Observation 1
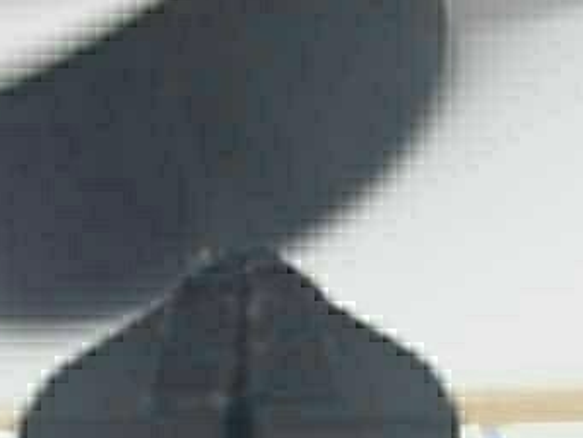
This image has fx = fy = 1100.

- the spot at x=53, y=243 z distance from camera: 28.9 cm
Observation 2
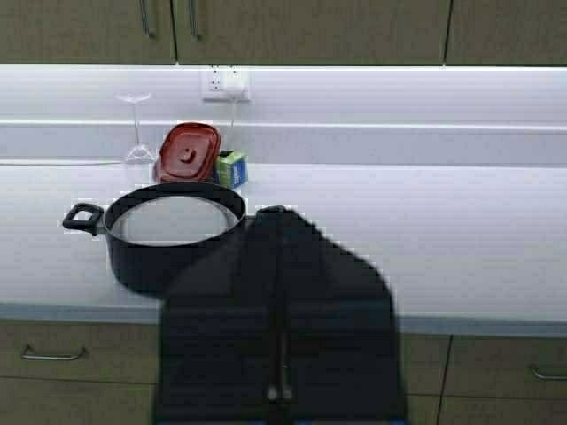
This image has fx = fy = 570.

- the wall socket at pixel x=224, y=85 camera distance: 126.0 cm
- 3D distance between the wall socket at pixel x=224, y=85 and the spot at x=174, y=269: 56.9 cm
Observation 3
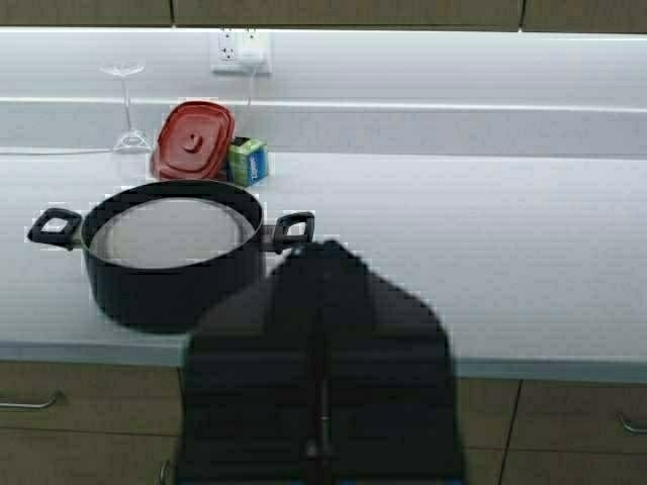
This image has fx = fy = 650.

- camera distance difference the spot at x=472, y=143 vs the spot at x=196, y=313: 45.4 cm
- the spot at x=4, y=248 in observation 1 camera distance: 29.2 cm
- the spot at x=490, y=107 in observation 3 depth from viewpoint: 117.0 cm
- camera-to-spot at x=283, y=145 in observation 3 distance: 120.5 cm
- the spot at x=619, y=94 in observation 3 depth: 115.6 cm
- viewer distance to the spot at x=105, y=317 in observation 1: 31.2 cm
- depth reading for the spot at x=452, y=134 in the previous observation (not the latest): 127.4 cm
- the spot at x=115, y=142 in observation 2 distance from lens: 130.5 cm
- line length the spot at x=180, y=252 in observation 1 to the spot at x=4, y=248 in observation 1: 4.7 cm
